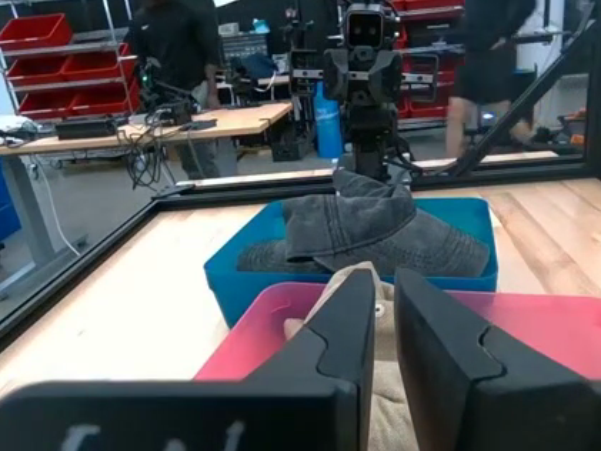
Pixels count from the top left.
Projected onto the approach axis, the distance from the fingertips to the blue bin near (236, 287) comes to twenty-seven centimetres.
Projected onto the approach axis, the distance from the fingertips to the stitched brim near (261, 259) comes to thirty-one centimetres.
Projected onto the approach axis, the distance from the fingertips to the grey hat near (350, 229) comes to twenty-seven centimetres.
To reach the blue bin near (236, 287), the hand has to go left.
To be in line with the stitched brim near (261, 259), the fingertips should slide nine centimetres to the left.
